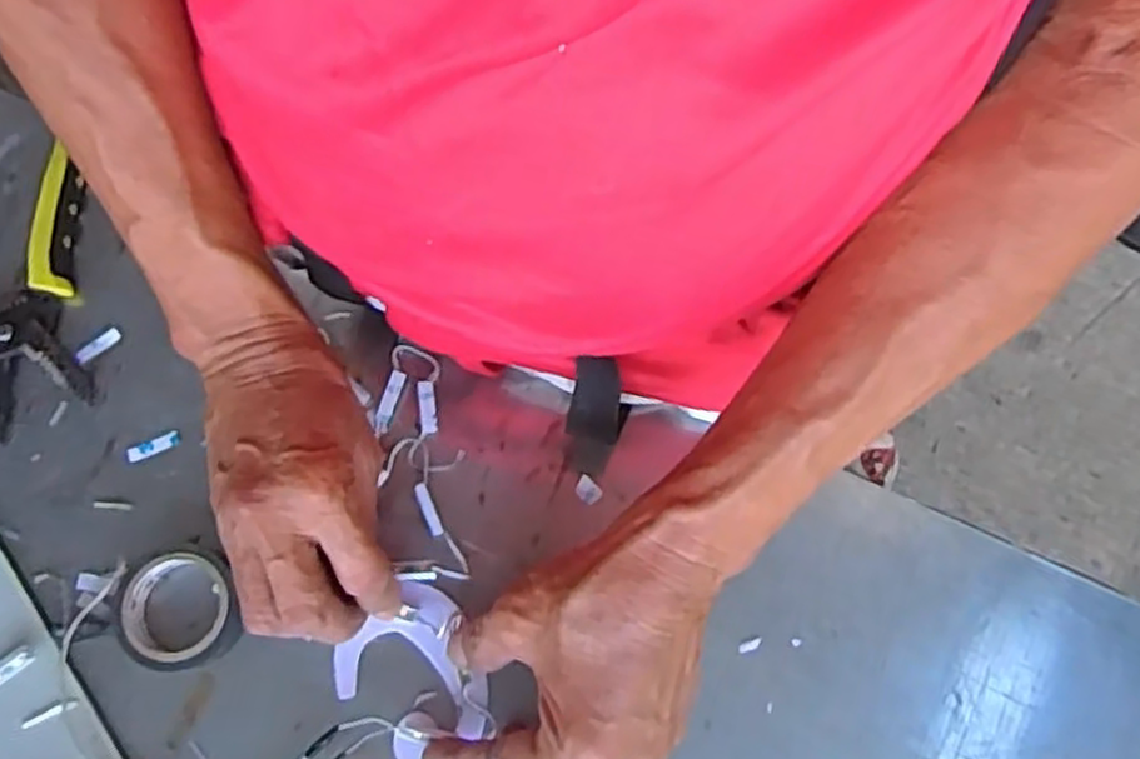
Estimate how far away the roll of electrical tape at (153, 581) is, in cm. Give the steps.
Edge pixels: (118, 612), (235, 612)
Physical size ≈ 5.5 cm
Apparent size = 235 − 118 = 117 px
Focal length ≈ 930 px
Distance from the camera = focal length × physical size ÷ apparent size = 930 × 5.5 ÷ 117 = 43.7 cm
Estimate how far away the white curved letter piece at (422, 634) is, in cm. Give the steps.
Edge pixels: (400, 579), (488, 736)
Physical size ≈ 8.3 cm
Apparent size = √((488 − 400)² + (736 − 579)²) = 180 px
Distance from the camera = focal length × physical size ÷ apparent size = 930 × 8.3 ÷ 180 = 42.9 cm
